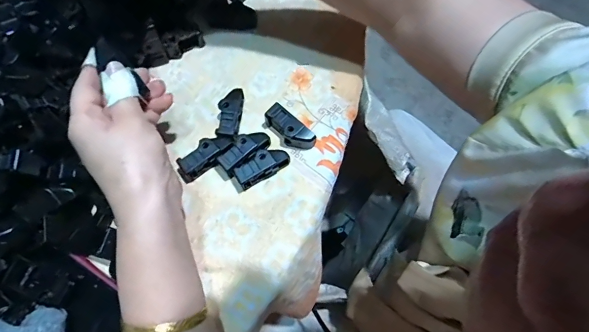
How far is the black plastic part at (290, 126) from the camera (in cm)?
35.2
